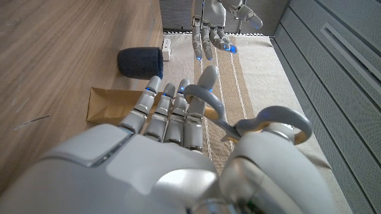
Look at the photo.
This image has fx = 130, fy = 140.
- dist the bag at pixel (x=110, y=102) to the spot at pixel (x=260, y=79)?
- Around 854 mm.
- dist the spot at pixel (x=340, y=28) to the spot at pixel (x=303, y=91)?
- Around 601 mm.
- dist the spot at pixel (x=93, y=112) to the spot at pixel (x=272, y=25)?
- Around 2570 mm.
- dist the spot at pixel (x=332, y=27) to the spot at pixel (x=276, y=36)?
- Around 853 mm.
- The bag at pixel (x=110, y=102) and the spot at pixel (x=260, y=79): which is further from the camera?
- The spot at pixel (x=260, y=79).
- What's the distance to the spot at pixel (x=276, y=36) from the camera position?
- Around 2067 mm.
